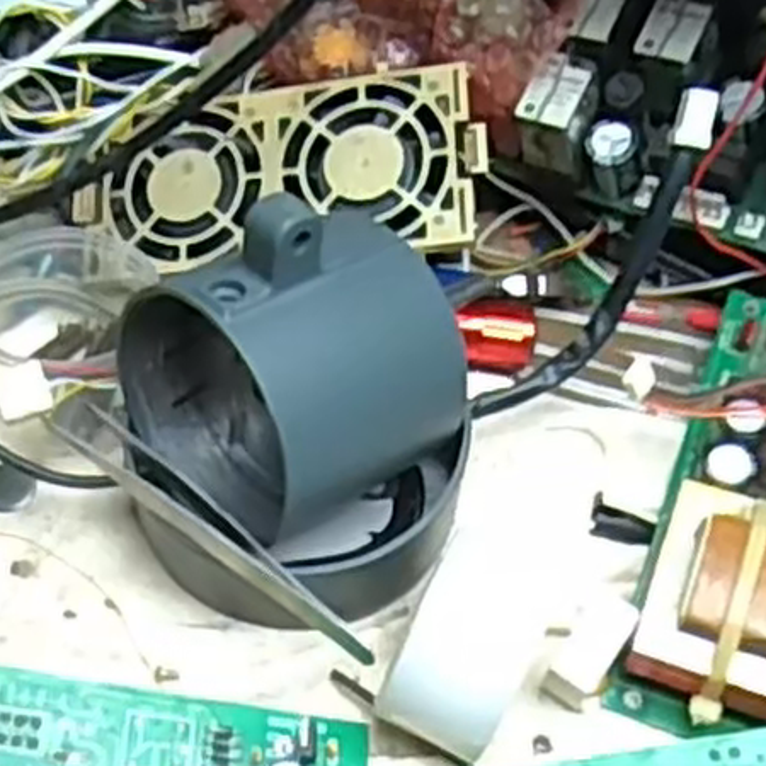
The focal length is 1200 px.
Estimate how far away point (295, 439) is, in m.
0.30
